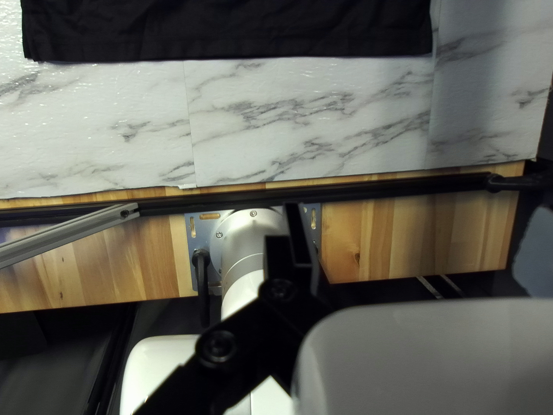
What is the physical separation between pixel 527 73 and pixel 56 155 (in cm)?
59.9

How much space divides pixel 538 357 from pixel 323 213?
49.8 cm

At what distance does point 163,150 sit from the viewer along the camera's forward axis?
0.504 m

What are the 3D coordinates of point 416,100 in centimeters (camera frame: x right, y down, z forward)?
(17.6, -13.5, 52.9)

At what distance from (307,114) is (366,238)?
7.84 inches

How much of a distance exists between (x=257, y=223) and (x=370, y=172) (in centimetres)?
17.3

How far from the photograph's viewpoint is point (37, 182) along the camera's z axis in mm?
494

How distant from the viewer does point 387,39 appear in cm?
49.3

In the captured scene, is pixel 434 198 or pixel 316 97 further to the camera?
pixel 434 198

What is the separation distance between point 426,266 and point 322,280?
0.520 ft

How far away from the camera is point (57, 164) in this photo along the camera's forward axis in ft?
1.609

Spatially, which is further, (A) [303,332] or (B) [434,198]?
(B) [434,198]

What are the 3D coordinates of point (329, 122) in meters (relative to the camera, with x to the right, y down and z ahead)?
(0.067, -0.109, 0.523)

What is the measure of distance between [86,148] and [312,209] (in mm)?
306

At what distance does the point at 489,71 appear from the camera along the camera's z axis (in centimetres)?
52.8

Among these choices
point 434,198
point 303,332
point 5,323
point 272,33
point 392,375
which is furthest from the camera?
point 5,323

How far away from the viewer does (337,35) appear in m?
0.486

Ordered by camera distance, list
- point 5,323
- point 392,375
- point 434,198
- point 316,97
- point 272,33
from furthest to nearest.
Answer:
1. point 5,323
2. point 434,198
3. point 316,97
4. point 272,33
5. point 392,375

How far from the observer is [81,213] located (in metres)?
0.514

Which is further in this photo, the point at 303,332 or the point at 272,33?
the point at 272,33

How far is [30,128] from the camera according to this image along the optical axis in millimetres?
471

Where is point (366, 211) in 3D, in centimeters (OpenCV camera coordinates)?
(12.4, 0.5, 57.6)

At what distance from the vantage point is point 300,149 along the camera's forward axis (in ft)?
1.738
